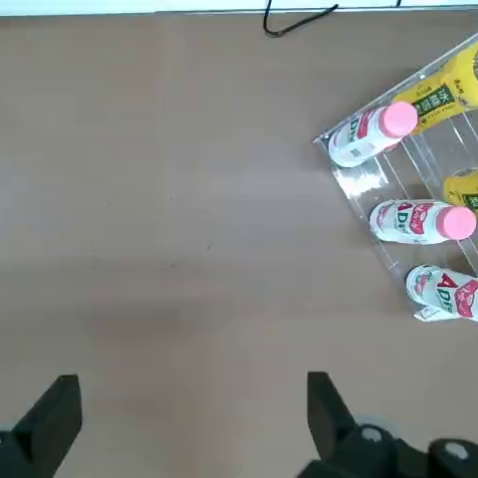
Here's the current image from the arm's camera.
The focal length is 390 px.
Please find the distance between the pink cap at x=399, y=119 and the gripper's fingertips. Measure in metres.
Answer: The Euclidean distance from the gripper fingertips to the pink cap at x=399, y=119 is 0.404 metres.
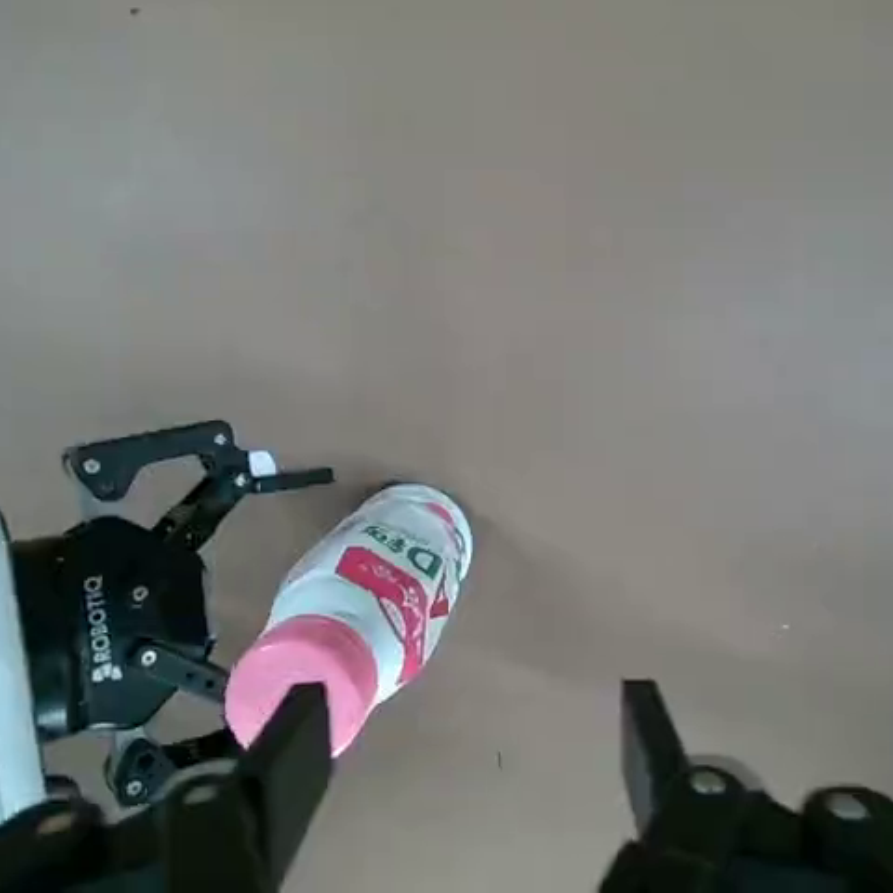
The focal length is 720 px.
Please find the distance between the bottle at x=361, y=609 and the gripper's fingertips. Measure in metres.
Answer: The Euclidean distance from the gripper fingertips to the bottle at x=361, y=609 is 0.078 metres.
